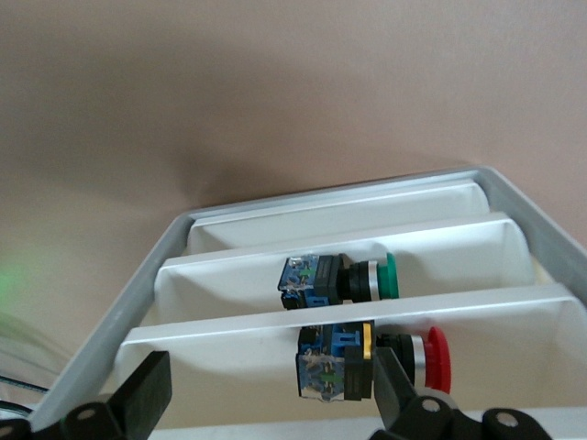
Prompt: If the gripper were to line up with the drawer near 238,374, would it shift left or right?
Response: left

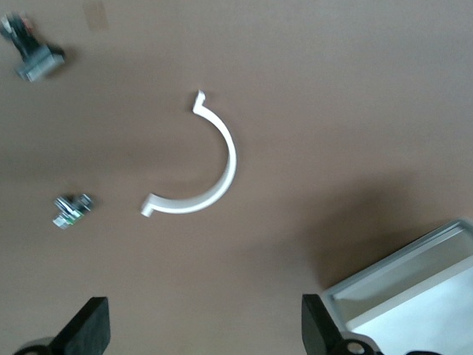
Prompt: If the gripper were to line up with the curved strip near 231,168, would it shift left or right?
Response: right

